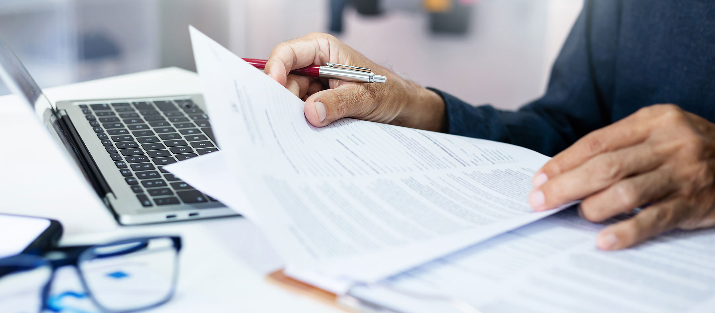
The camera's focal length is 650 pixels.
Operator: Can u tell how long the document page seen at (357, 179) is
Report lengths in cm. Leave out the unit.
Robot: 25.4
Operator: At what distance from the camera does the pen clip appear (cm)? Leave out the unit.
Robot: 64.2
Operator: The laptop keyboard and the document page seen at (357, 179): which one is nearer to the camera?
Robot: document page
